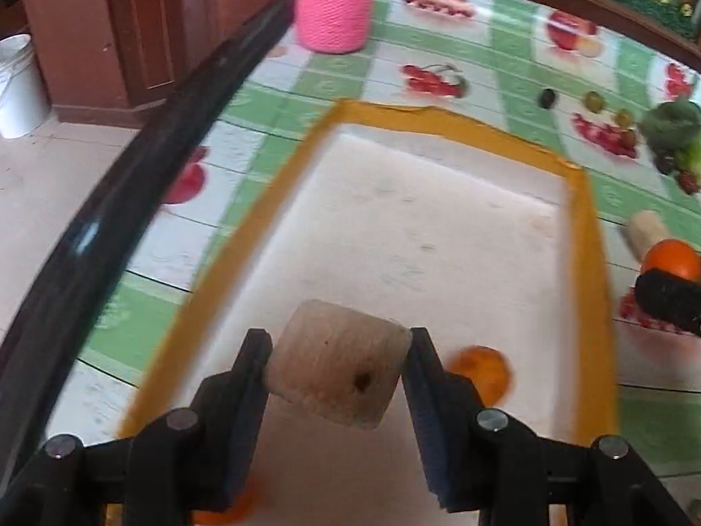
Robot gripper fingers open to 71 mm: is the beige chunk at (335, 363) too wide to fit between them? (Y/N)
N
quick one: does the beige chunk at (335, 363) move right or left to get to the yellow-rimmed tray at (448, 225)?
right
Depth from the camera, the yellow-rimmed tray at (448, 225) as reference: is the beige chunk at (335, 363) closer or farther?
closer
